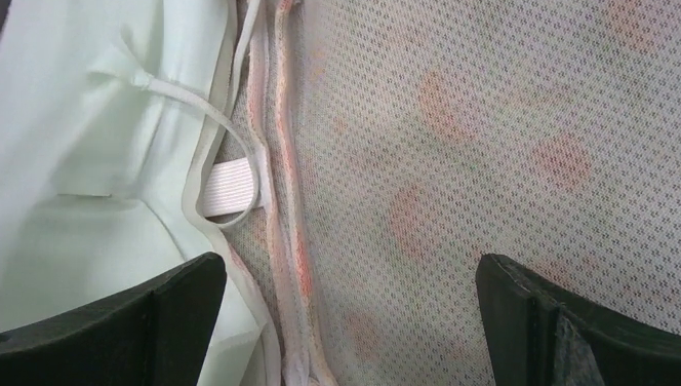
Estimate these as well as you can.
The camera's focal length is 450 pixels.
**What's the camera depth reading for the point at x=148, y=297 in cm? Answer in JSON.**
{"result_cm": 10.1}

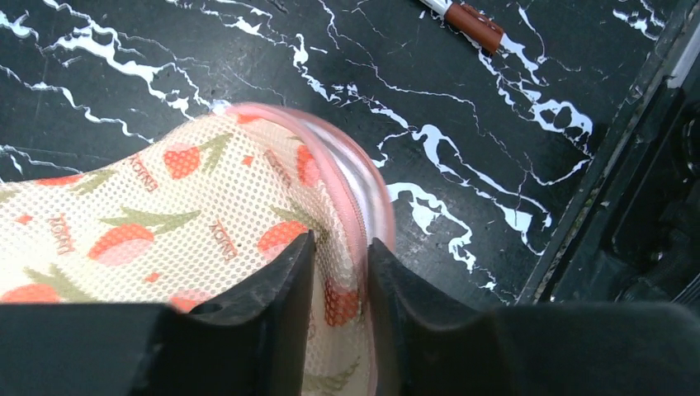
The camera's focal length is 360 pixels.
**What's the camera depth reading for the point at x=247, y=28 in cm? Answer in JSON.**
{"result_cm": 22.7}

